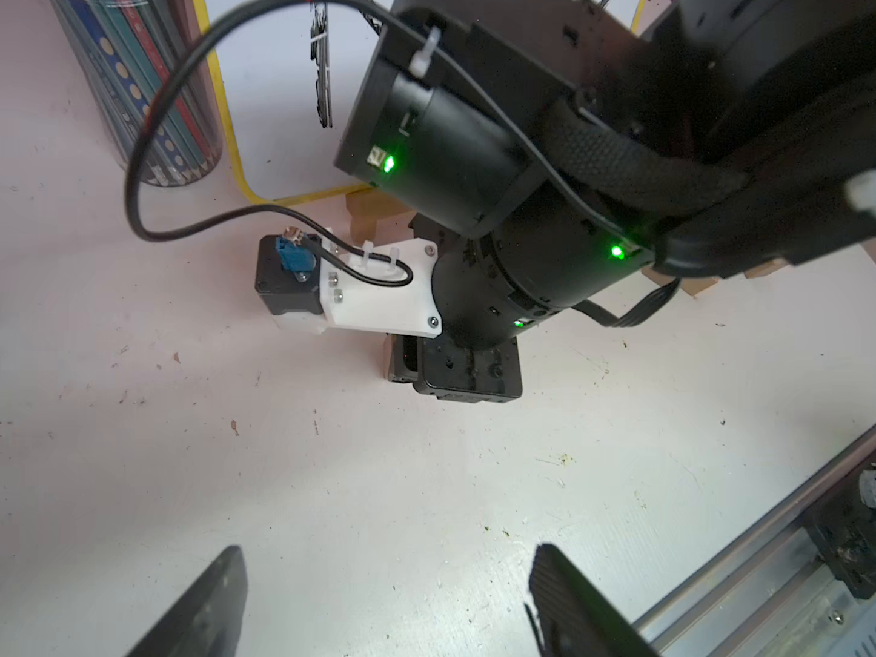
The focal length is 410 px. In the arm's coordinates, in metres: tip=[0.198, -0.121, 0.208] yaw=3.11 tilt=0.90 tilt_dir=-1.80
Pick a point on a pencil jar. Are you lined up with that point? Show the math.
Pencil jar: at (126, 23)
Where the gripper would land if lowered vertically: (317, 542)
Offset right in the picture ≈ -0.133 m
Offset up in the picture ≈ 0.248 m
Picture right, in the arm's axes = (cos(yaw), sin(yaw)) = (cos(3.11), sin(3.11)) = (-1.000, 0.032)
Picture up, in the arm's axes = (-sin(yaw), cos(yaw)) = (-0.032, -1.000)
Move = offset right × picture right + offset up × picture up = -0.133 × (-1.000, 0.032) + 0.248 × (-0.032, -1.000) = (0.125, -0.252) m
Goal = tip + move = (0.198, -0.121) + (0.125, -0.252) = (0.323, -0.373) m
Distance to move = √(0.125² + (-0.252)²) = 0.281 m
Lined up (within 0.02 m)? 0.281 ≥ 0.02, so no
